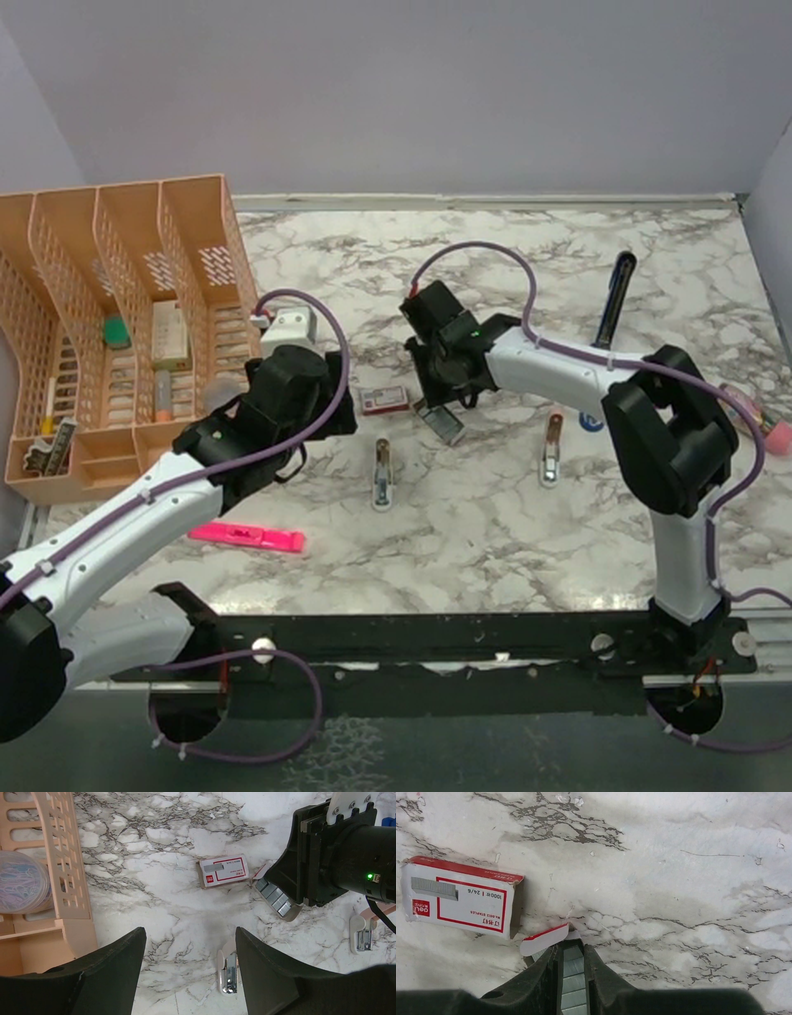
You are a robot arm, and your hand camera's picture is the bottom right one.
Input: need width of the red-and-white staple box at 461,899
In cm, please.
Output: 3.9 cm
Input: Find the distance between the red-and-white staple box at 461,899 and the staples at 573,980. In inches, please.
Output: 3.6 in
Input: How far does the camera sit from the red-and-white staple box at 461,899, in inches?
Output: 5.5 in
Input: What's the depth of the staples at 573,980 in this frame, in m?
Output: 0.171 m
